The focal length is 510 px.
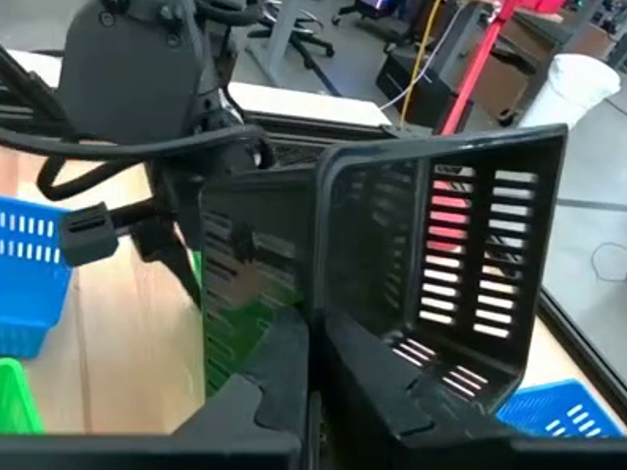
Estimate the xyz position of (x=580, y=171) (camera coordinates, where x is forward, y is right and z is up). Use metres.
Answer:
(3.334, 1.627, 0.389)

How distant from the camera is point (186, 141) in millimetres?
235

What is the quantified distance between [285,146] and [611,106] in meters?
4.95

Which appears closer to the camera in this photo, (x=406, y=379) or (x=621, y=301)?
(x=406, y=379)

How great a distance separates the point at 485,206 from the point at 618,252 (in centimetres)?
284.2

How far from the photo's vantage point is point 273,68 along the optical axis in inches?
108.86

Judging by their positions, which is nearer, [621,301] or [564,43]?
[621,301]

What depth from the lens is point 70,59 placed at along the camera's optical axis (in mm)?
206

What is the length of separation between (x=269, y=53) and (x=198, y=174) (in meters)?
2.65

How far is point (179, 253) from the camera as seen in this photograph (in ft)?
1.06

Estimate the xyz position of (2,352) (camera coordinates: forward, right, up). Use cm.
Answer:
(31.9, -20.8, -7.8)

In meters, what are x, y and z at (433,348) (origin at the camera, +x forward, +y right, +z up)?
(0.231, 0.052, -0.050)

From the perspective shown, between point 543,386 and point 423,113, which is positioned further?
point 423,113

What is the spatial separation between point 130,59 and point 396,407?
19.7cm

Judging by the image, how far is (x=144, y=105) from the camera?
21.9 centimetres

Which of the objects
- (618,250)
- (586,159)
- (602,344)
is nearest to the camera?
(602,344)

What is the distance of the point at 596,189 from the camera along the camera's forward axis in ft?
10.50

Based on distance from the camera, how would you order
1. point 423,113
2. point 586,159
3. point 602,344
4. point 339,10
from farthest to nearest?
point 339,10
point 586,159
point 423,113
point 602,344

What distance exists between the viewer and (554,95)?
2968 mm

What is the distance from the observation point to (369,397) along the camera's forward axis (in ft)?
0.22

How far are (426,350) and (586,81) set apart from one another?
120.93 inches

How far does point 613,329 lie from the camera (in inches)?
84.88

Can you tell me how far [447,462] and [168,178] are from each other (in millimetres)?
257
